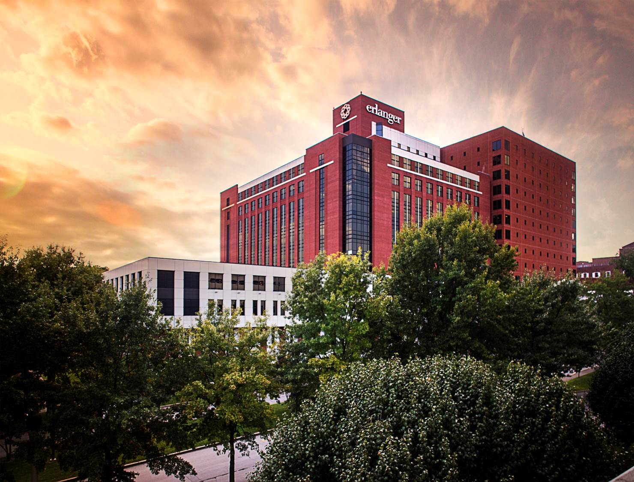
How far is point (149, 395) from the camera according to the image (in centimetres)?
1647

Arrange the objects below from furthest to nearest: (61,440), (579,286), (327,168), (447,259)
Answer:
(327,168), (579,286), (447,259), (61,440)

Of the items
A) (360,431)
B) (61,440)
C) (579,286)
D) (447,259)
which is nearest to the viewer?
(360,431)

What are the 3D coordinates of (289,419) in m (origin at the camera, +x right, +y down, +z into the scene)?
(-0.88, 5.77, 12.56)

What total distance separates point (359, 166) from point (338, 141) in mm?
6405

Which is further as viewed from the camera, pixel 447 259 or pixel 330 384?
pixel 447 259

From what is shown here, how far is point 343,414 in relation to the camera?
11781 millimetres

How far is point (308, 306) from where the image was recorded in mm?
23609

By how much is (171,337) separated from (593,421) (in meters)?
16.8

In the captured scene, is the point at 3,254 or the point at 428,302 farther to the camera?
the point at 428,302

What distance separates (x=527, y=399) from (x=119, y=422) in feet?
48.7

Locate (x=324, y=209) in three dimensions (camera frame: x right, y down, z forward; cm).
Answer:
(152, -644, 7900)

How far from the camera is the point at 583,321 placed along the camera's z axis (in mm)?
29016

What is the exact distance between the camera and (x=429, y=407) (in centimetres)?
1123

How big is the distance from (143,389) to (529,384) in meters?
15.1

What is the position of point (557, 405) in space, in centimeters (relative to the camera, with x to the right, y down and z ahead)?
(790, 539, 1278)

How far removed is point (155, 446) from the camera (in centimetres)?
1689

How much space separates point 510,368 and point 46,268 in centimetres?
3053

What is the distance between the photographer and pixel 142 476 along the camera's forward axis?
68.8ft

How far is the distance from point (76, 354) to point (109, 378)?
1.92 metres

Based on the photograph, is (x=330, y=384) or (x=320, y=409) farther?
(x=330, y=384)

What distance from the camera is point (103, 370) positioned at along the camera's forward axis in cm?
1678

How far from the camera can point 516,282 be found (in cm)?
2803
